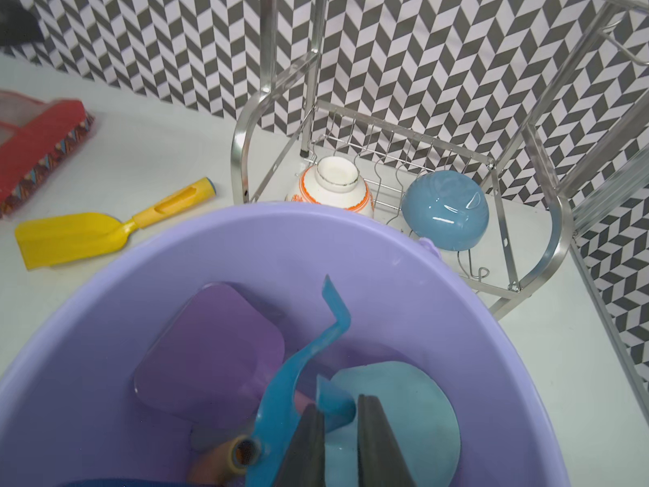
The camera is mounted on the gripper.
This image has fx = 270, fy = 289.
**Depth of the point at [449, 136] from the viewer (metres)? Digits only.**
0.491

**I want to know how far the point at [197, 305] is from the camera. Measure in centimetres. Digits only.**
15.3

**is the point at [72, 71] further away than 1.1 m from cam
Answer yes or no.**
no

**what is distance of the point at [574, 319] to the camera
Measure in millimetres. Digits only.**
390

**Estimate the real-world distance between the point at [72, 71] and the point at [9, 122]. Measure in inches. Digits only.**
8.8

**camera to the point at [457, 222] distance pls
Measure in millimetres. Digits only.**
329

